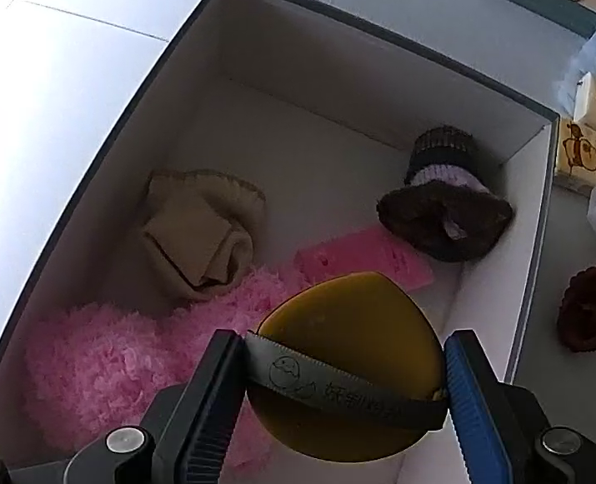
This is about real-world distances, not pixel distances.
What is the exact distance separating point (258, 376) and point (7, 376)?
13.7cm

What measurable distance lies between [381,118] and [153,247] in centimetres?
16.5

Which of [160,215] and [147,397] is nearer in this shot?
[147,397]

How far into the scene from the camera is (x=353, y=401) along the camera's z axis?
0.328 feet

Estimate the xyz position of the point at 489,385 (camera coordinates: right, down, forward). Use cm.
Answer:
(3.7, 2.9, 9.3)

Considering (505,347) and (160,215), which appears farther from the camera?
(160,215)

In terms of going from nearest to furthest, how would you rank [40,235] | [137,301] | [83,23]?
[137,301]
[40,235]
[83,23]

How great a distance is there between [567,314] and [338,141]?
0.192 meters

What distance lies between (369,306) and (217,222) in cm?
15.3

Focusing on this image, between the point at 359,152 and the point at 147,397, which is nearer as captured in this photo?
the point at 147,397

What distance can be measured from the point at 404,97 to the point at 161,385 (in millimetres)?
207

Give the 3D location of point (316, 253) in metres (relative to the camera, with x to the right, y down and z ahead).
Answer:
(0.010, 0.007, 0.289)

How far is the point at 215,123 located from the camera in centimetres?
32.4

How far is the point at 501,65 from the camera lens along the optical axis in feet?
1.270

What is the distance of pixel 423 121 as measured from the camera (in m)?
0.304

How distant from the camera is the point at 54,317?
0.208 m

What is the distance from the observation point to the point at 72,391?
0.189m

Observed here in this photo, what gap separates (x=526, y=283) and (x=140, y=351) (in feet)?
0.565

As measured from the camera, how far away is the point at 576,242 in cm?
34.2

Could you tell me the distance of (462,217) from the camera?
25.8 cm

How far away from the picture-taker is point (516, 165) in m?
0.289

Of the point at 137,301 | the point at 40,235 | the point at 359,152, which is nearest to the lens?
the point at 137,301

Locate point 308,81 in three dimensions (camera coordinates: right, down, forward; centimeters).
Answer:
(0.5, -10.0, 31.0)
